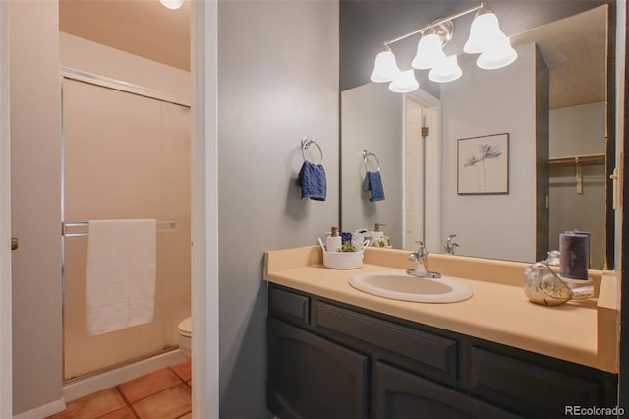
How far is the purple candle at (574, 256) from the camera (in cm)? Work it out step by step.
Endpoints: (574, 232), (574, 280)
Actual size ≈ 16.7 cm
Apparent size = 280 − 232 = 48 px
Focal length ≈ 290 px
Distance from the camera = focal length × actual size / apparent size = 290 × 16.7 / 48 = 100.9 cm
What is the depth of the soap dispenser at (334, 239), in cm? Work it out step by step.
Endpoints: (333, 226), (333, 251)
Actual size ≈ 13.7 cm
Apparent size = 251 − 226 = 25 px
Distance from the camera = focal length × actual size / apparent size = 290 × 13.7 / 25 = 158.9 cm
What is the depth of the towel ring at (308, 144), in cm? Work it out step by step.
Endpoints: (303, 138), (322, 163)
Actual size ≈ 17.8 cm
Apparent size = √((322 − 303)² + (163 − 138)²) = 31 px
Distance from the camera = focal length × actual size / apparent size = 290 × 17.8 / 31 = 166.5 cm
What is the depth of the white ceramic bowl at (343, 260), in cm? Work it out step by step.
Endpoints: (323, 260), (363, 260)
Actual size ≈ 20.8 cm
Apparent size = 363 − 323 = 40 px
Distance from the camera = focal length × actual size / apparent size = 290 × 20.8 / 40 = 150.8 cm
